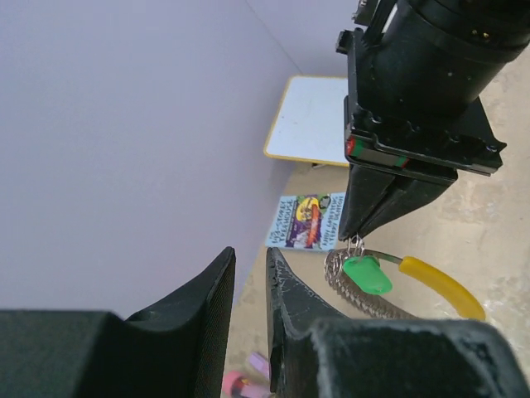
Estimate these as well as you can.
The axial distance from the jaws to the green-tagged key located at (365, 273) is 3cm.
